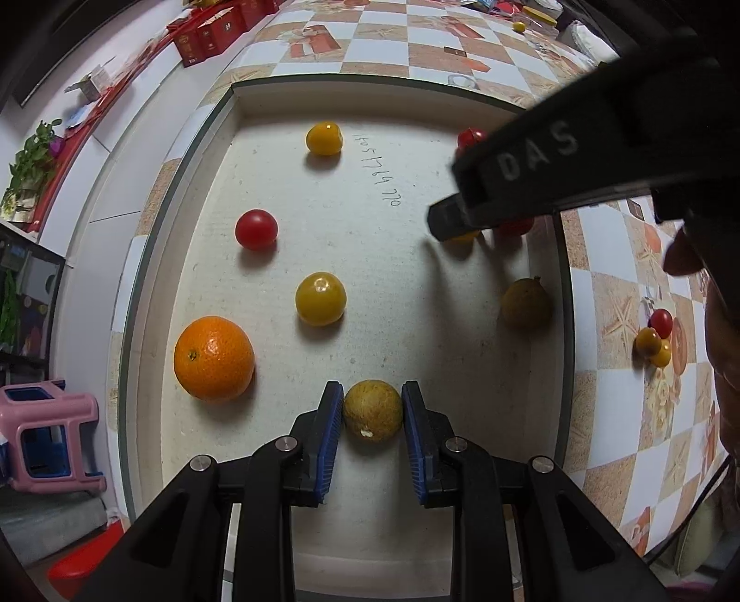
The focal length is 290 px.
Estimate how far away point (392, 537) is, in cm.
11.6
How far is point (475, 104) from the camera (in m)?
0.145
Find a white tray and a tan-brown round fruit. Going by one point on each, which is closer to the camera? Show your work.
White tray: at (407, 100), depth ≈ 15.2 cm
Tan-brown round fruit: at (373, 410), depth ≈ 10.5 cm
Comparison: 10.5 < 15.2
Answer: tan-brown round fruit
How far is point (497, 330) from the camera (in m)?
0.139
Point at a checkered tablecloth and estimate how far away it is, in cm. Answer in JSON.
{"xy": [615, 296], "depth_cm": 14.9}
